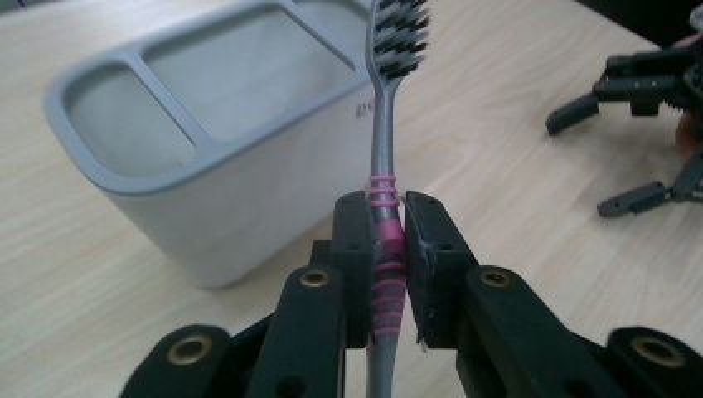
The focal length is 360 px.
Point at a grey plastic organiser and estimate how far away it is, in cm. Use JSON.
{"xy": [231, 161], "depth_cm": 13.0}
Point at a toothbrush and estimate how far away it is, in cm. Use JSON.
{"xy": [398, 19], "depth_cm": 9.8}
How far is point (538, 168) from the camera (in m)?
0.291
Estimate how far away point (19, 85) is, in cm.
28.3
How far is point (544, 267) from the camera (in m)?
0.244
